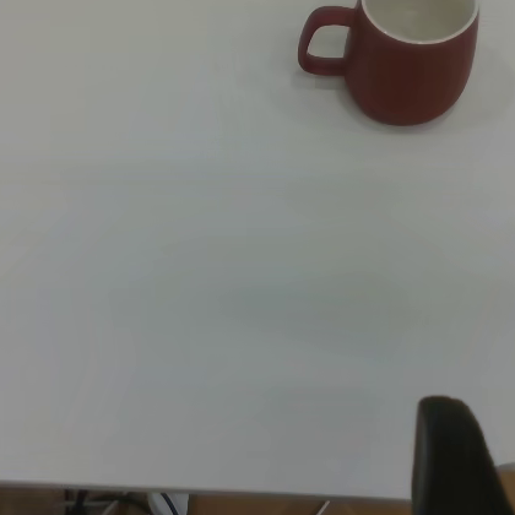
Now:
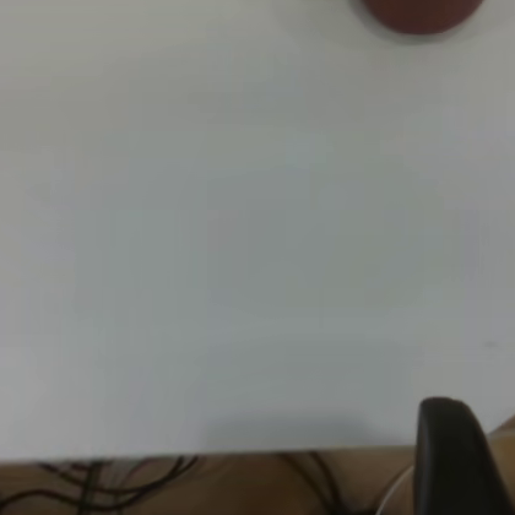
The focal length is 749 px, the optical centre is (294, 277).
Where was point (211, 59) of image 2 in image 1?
[209, 130]
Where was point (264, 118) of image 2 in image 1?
[252, 182]
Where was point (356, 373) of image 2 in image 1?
[322, 422]
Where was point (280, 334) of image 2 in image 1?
[248, 378]
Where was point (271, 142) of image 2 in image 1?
[257, 203]
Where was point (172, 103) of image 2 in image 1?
[167, 163]
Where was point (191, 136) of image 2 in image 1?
[182, 192]
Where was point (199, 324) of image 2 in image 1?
[168, 362]
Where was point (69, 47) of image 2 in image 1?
[78, 109]
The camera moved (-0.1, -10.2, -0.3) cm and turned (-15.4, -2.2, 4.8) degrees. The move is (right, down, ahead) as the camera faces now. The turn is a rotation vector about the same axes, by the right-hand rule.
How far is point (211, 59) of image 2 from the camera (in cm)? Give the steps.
Match in image 1: (209, 130)
Lens distortion: small
Corrected for the turn = (209, 130) rotated by (15.4, 2.2, -4.8) degrees = (209, -88)
Disparity in y = -88 - 59 = -147 px
Pixels from centre = -88 - 277 = -365 px
Depth = (focal length × move down - pixels from centre × move ahead) / disparity = (749 × (-10.2) - (-365) × (-0.3)) / (-147) = (-7639.8 - 109.5) / (-147) = -7749.3 / (-147) = 52.7 cm
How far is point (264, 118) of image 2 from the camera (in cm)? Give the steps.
Match in image 1: (252, 182)
Lens distortion: small
Corrected for the turn = (252, 182) rotated by (15.4, 2.2, -4.8) degrees = (262, -32)
Disparity in y = -32 - 118 = -150 px
Pixels from centre = -32 - 277 = -309 px
Depth = (focal length × move down - pixels from centre × move ahead) / disparity = (749 × (-10.2) - (-309) × (-0.3)) / (-150) = (-7639.8 - 92.7) / (-150) = -7732.5 / (-150) = 51.5 cm
